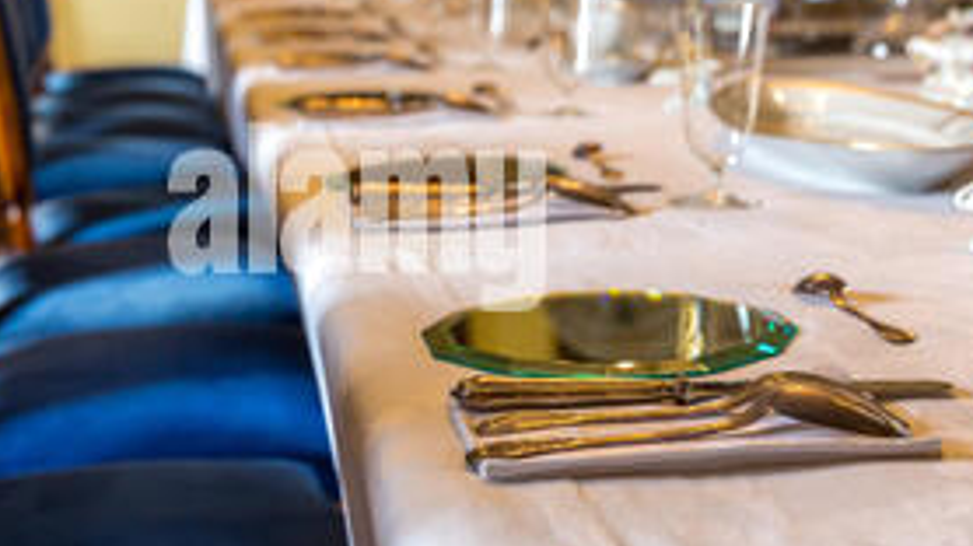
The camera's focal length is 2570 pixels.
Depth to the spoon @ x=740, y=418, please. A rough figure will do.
~120 cm
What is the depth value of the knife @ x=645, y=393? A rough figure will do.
~123 cm
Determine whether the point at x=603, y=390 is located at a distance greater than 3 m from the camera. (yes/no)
no
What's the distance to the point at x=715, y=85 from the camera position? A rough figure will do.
~175 cm
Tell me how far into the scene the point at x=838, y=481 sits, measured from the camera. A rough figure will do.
~116 cm
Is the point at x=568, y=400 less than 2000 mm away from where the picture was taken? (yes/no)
yes
